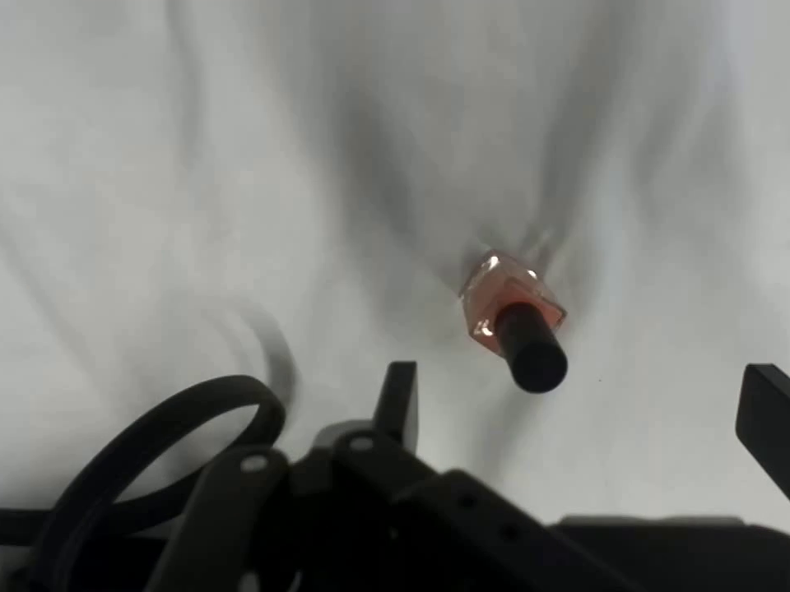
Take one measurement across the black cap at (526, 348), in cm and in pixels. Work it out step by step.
True size ≈ 1.6 cm
Edges: (506, 359), (554, 335)
Size in the image = sqrt((554 - 506)^2 + (359 - 335)^2) = 54 px
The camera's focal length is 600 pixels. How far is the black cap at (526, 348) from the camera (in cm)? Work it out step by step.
Distance = focal length * true size / size in the image = 600 * 1.6 / 54 = 17.8 cm
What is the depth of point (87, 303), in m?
0.241
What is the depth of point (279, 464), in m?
0.108
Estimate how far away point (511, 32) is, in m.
0.222
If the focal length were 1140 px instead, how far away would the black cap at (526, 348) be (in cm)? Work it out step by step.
Distance = focal length * true size / size in the image = 1140 * 1.6 / 54 = 33.8 cm
